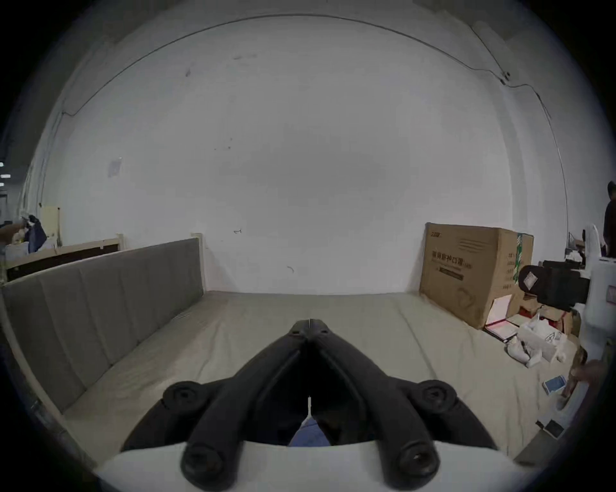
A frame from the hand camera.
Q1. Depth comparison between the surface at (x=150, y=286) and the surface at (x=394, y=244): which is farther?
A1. The surface at (x=394, y=244).

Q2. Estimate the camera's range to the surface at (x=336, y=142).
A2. About 1.015 metres.

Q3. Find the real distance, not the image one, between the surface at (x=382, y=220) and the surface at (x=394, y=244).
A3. About 0.187 metres.

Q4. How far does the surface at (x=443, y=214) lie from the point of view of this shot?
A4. About 1.106 metres.

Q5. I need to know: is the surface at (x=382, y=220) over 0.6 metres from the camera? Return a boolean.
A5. True

